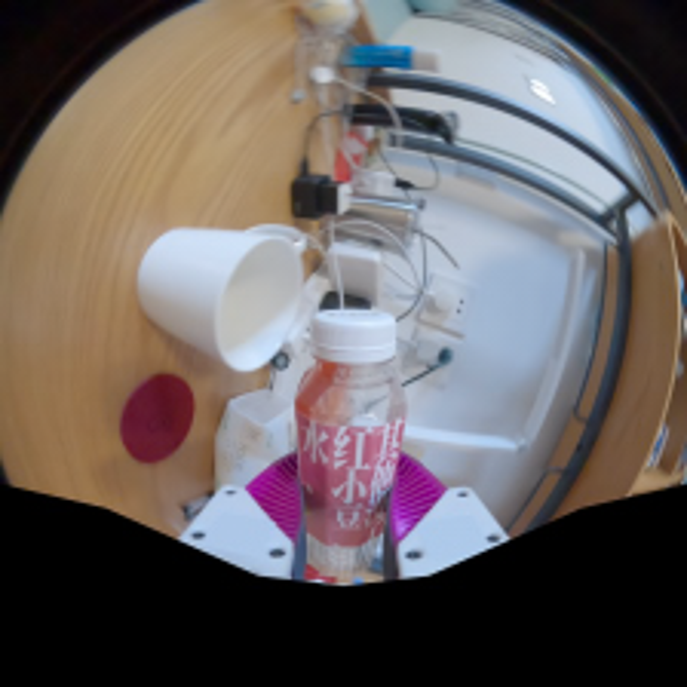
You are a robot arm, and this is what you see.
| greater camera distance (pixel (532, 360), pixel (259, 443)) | Pixel (532, 360) |
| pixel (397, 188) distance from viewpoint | 396 millimeters |
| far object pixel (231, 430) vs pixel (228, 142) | Pixel (231, 430) |
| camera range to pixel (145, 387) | 155 millimeters |
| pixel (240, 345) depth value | 158 millimeters |
